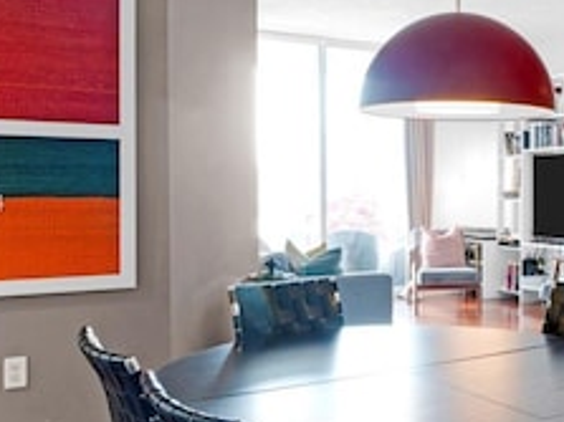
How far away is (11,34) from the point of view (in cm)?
339

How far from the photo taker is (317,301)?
2646 mm

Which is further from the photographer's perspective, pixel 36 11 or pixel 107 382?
pixel 36 11

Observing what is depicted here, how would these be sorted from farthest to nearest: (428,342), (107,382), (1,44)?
(1,44) > (428,342) > (107,382)

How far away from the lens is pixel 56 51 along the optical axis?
3.45m

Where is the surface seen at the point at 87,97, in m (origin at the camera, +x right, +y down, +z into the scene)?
(-0.74, -0.46, 3.49)

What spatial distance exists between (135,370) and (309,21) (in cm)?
558

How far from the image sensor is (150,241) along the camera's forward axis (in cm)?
363

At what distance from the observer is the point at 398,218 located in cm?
829

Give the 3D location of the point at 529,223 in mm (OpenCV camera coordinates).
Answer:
(2346, 123, 7250)

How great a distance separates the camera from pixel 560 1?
5.70 meters

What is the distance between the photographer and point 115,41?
11.6 ft

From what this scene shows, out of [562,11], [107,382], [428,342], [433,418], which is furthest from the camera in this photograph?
[562,11]

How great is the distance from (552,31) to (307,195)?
2.77 m

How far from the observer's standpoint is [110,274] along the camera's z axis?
3.55 metres

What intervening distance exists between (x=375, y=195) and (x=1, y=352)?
204 inches

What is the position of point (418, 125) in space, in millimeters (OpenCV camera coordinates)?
(1427, -897, 8177)

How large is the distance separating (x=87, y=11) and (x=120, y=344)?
1.36 meters

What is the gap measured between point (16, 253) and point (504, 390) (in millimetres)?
2269

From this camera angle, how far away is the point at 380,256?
792 cm

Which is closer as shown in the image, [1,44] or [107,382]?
[107,382]

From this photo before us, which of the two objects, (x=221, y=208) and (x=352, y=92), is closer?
(x=221, y=208)

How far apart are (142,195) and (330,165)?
14.0 feet
